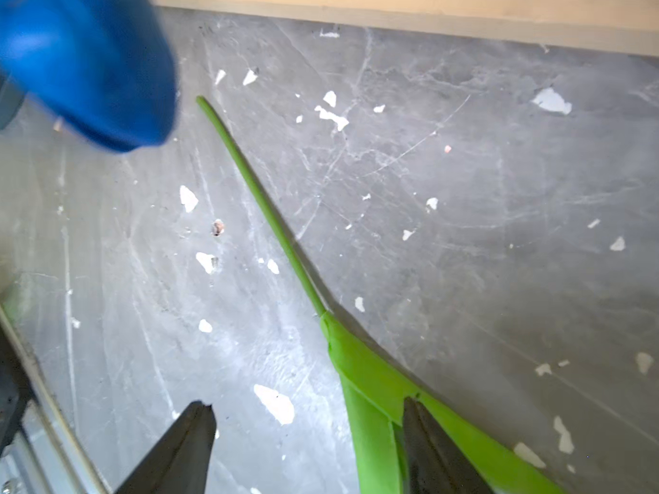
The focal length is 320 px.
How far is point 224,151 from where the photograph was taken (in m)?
0.210

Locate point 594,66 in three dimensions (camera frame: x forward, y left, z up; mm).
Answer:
(137, -105, 68)

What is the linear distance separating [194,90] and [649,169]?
255 mm

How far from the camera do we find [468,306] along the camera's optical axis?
14.3 cm

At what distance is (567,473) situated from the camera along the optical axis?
125mm

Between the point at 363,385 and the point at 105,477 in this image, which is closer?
the point at 363,385

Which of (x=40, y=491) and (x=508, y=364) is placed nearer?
(x=508, y=364)

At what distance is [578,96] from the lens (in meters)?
0.137

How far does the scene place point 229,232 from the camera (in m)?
0.199

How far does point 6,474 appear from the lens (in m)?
0.257

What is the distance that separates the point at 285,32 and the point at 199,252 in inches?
5.73

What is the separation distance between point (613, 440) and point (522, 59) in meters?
0.141

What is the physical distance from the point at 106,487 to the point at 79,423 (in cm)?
5.1

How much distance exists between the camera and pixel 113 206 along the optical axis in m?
0.253

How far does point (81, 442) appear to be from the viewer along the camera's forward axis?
23.1cm

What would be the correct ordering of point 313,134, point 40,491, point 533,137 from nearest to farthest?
point 533,137 → point 313,134 → point 40,491

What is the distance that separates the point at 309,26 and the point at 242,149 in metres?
0.082

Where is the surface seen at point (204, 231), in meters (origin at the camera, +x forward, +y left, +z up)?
(0.208, 0.084, 0.010)

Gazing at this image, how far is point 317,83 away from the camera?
0.615 ft

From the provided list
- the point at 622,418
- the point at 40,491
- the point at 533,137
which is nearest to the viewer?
the point at 622,418

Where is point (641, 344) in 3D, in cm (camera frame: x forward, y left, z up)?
(12.2, -10.5, -3.1)

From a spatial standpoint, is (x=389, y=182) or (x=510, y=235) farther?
(x=389, y=182)

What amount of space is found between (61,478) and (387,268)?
286 millimetres
